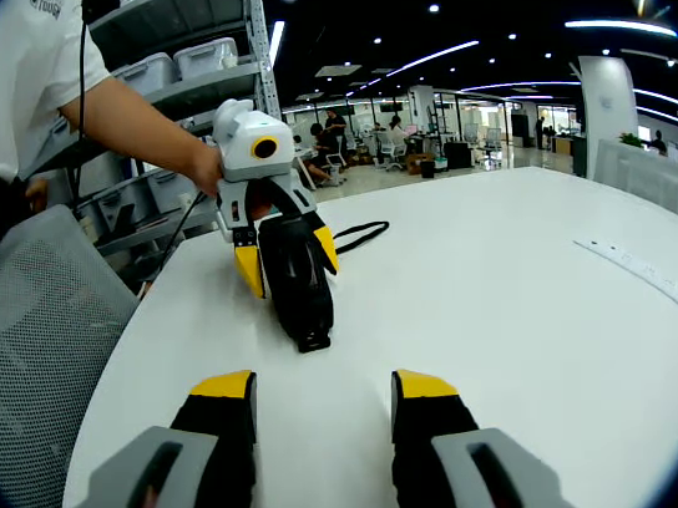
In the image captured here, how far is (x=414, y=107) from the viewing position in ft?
16.586

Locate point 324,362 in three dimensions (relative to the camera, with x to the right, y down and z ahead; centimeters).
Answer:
(-0.9, 7.6, 17.3)

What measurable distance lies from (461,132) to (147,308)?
6.021 meters

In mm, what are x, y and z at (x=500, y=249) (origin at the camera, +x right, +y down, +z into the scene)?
(195, -4, 275)

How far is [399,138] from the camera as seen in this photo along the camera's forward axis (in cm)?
472.5

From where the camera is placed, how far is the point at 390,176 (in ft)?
14.466

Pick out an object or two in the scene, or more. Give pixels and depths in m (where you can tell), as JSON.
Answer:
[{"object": "white power strip", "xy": [651, 275]}, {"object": "black strap", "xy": [360, 233], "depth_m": 0.386}]

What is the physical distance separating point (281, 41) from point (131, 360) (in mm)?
4149

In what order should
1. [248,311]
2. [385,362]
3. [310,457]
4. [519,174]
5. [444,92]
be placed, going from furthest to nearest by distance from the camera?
1. [444,92]
2. [519,174]
3. [248,311]
4. [385,362]
5. [310,457]

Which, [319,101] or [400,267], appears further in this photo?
[319,101]

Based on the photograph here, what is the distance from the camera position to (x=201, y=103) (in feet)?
3.368

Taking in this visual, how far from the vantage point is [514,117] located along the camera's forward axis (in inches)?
180.25

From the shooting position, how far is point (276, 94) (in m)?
0.824

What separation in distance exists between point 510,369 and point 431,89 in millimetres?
6445

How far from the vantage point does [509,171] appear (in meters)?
0.697

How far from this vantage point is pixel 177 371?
0.556ft

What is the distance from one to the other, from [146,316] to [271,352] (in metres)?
0.187

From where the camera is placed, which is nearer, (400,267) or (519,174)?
(400,267)
